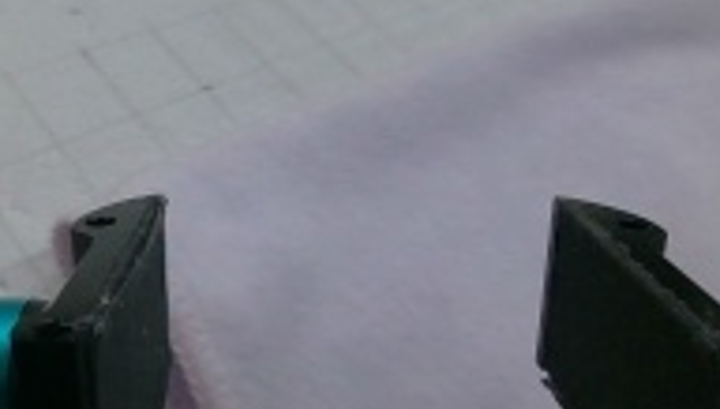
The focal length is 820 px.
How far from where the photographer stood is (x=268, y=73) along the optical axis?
0.204 m

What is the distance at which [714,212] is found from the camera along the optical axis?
21.9 centimetres

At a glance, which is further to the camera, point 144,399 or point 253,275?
point 253,275

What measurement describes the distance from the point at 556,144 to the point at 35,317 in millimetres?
169

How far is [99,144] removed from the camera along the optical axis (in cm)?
17.3

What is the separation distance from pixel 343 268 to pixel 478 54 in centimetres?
9.1

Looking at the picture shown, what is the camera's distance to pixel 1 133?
6.58 inches

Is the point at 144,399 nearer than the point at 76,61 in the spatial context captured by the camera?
Yes

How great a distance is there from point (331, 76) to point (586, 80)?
0.257 ft

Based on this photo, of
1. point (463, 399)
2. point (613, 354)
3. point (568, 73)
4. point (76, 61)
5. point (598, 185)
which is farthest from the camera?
point (568, 73)

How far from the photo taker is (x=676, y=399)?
0.253 ft

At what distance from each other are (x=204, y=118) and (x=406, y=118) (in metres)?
0.052

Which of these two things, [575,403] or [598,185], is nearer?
[575,403]

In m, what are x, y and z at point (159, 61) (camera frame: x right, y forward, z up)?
(-0.049, 0.195, 0.035)

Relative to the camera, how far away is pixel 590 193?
0.209 m

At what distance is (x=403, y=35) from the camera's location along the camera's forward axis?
229 millimetres

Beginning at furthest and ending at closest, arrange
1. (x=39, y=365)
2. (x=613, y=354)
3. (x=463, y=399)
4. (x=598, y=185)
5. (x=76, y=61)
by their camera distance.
(x=598, y=185)
(x=76, y=61)
(x=463, y=399)
(x=613, y=354)
(x=39, y=365)

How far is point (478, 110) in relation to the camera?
0.218m

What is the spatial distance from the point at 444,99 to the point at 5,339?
0.522ft

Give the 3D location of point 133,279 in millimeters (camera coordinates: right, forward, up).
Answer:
(-23, 81, -8)

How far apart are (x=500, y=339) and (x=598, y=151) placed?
7.3 cm

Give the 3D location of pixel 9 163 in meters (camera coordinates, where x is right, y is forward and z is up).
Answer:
(-0.073, 0.163, 0.009)

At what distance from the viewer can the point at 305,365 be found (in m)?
0.154
